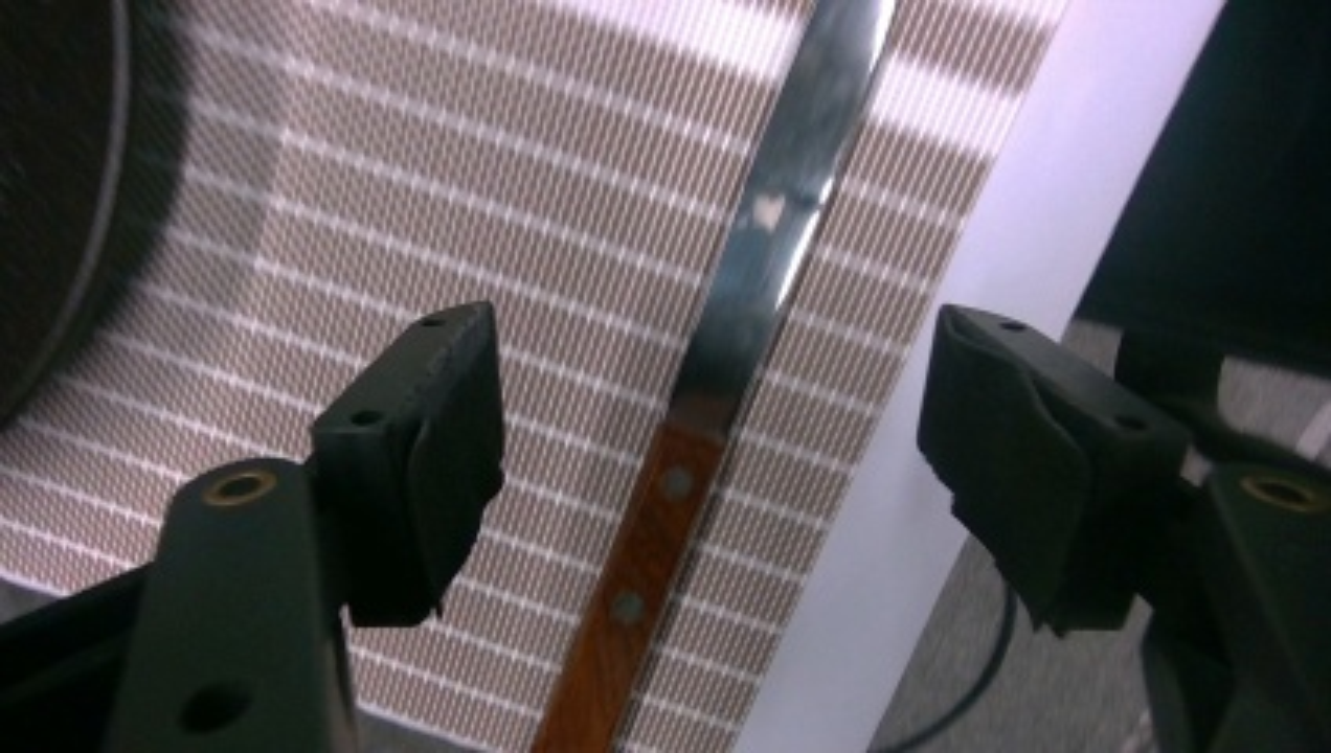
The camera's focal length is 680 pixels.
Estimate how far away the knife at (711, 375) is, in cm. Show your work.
Physical size ≈ 1.4 cm
Endpoints: (682, 364), (749, 391)
Size in the image = √((749 - 682)² + (391 - 364)²) = 72 px
Distance = focal length · physical size / size in the image = 680 · 1.4 / 72 = 13.2 cm
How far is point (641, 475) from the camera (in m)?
0.134
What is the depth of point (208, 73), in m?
0.123
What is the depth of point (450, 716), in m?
0.152
